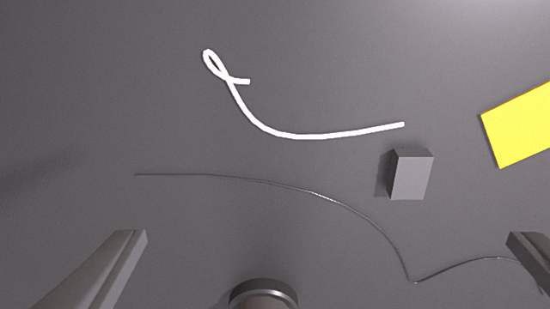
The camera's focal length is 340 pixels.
Centering the tool tip on the block at (409, 173) calls for a sideways translation of 11.0 cm right.
Comparing the spot at (486, 20) with the spot at (537, 114), the fingertips are nearer to the spot at (486, 20).
Measured against the tile at (519, 125) and the spot at (247, 158), the gripper tips sit closer to the spot at (247, 158).
The along-axis distance from the fingertips to the block at (409, 173) works out to 21.5 cm.
